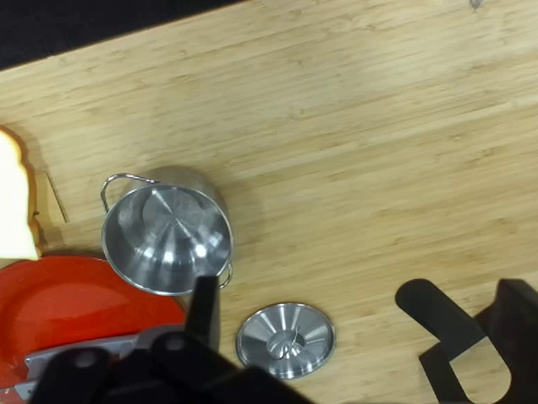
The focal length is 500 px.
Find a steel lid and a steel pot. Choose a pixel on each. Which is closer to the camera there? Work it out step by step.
Steel lid: at (285, 338), depth ~ 61.4 cm
Steel pot: at (166, 235), depth ~ 52.8 cm
Depths: 52.8 < 61.4
Closer to the camera: steel pot
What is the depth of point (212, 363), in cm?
10.8
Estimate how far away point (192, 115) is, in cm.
47.4
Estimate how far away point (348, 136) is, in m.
0.495
